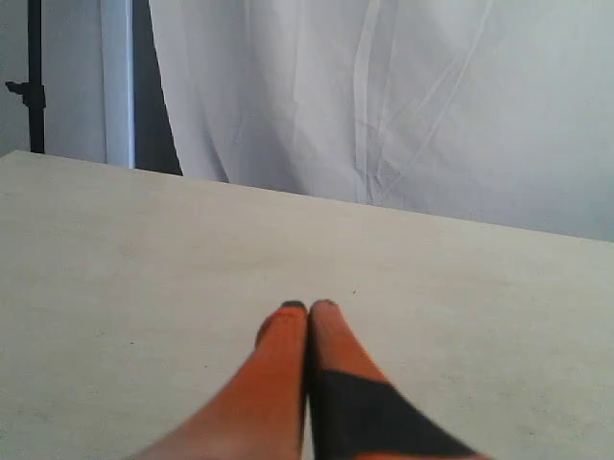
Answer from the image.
Operator: Could you check which is nearer to the camera, pixel (x=220, y=432) or the dark stand pole at (x=35, y=78)?
Robot: Pixel (x=220, y=432).
Operator: Tell me the distance from the viewpoint to pixel (x=269, y=265).
Robot: 50.7 cm.
Operator: How far is pixel (x=219, y=80) from where the picture was taken?
Robot: 77.5 cm.
Operator: If I drew a straight line from pixel (x=220, y=432) to the dark stand pole at (x=35, y=78), how long would it be?
Robot: 80.8 cm.
Operator: Please estimate how far pixel (x=330, y=132) lies from pixel (x=213, y=280).
Robot: 39.2 cm.
